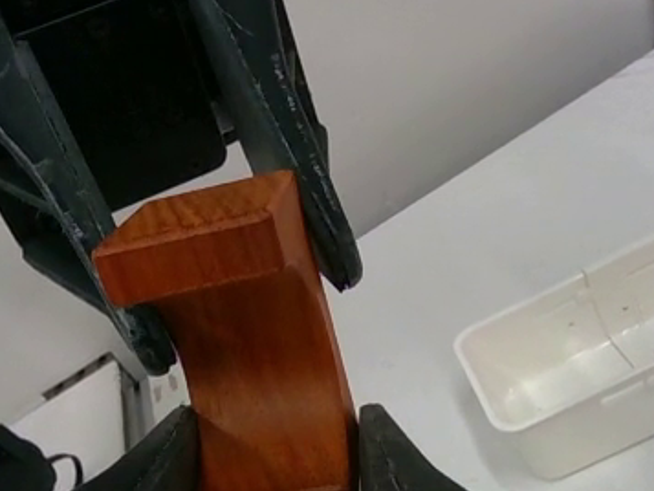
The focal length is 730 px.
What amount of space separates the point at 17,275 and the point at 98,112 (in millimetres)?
629

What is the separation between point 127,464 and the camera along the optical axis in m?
0.104

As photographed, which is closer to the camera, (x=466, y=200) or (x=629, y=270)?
(x=629, y=270)

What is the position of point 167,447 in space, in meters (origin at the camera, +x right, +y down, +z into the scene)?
(-0.026, 0.032, 0.113)

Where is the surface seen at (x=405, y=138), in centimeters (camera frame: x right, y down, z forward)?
(8.8, -11.8, 83.0)

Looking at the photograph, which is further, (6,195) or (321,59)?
(321,59)

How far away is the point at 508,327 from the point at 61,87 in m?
0.352

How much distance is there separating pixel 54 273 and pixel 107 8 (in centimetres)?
6.4

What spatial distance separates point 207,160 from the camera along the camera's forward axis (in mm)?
203

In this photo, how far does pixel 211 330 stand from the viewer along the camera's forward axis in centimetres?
12.7

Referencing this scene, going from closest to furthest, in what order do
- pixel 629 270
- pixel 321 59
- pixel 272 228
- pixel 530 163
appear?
pixel 272 228
pixel 629 270
pixel 530 163
pixel 321 59

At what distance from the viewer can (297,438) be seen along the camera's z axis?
5.05 inches

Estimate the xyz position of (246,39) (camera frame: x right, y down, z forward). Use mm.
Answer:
(-16, -40, 148)

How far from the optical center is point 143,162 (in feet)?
0.639

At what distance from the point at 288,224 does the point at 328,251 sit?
0.062 ft

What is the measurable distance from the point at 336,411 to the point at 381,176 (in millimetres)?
721

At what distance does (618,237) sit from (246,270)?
0.507 metres

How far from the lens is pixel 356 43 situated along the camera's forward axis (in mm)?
768

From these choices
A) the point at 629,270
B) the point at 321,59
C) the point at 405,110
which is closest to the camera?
the point at 629,270

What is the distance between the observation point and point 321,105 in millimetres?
783

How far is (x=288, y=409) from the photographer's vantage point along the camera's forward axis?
0.423 feet

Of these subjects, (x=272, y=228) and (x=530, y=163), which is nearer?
(x=272, y=228)

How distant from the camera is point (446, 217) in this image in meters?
0.705
